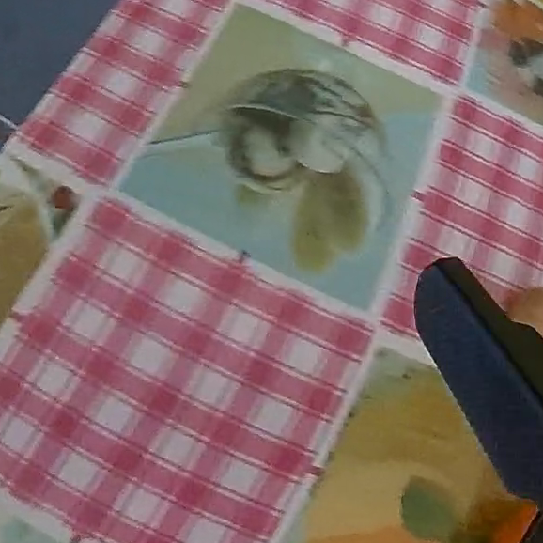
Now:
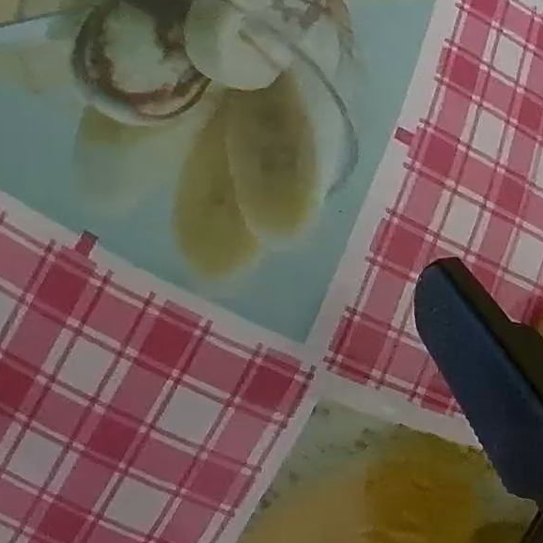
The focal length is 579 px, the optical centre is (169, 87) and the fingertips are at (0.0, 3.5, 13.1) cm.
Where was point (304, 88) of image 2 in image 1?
[358, 171]
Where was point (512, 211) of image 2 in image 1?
[491, 239]
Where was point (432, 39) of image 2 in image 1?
[434, 139]
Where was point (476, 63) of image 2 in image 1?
[462, 151]
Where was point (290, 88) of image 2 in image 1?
[350, 171]
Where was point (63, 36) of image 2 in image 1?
[221, 143]
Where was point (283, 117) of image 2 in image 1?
[346, 187]
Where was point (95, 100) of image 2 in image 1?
[243, 180]
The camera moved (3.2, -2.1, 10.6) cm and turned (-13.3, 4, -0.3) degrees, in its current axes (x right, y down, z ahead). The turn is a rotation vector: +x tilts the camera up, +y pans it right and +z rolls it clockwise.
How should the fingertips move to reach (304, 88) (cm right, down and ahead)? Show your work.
Match in image 1: (358, 171)
Lens distortion: too large to triangulate
Depth by eye: about 14.4 cm
Right of the camera = (x - centre x) * depth / focal length = (304 - 169) * 14.4 / 579 = 3.4 cm
Down from the camera = (y - centre y) * depth / focal length = (88 - 87) * 14.4 / 579 = 0.0 cm
Offset = (right, down, depth) - fingertips = (3.4, 0.0, 14.4) - (0.0, 3.5, 13.1) = (3.4, -3.5, 1.3) cm
Between the fingers? no
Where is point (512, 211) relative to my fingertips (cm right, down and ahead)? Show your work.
Match in image 1: (491, 239)
Lens distortion: too large to triangulate
Depth by eye: about 13.8 cm
Right of the camera: about 9.5 cm
Down from the camera: about 3.5 cm
Offset = (right, down, depth) - fingertips = (9.5, 3.5, 13.8) - (0.0, 3.5, 13.1) = (9.5, 0.0, 0.7) cm
Between the fingers? no
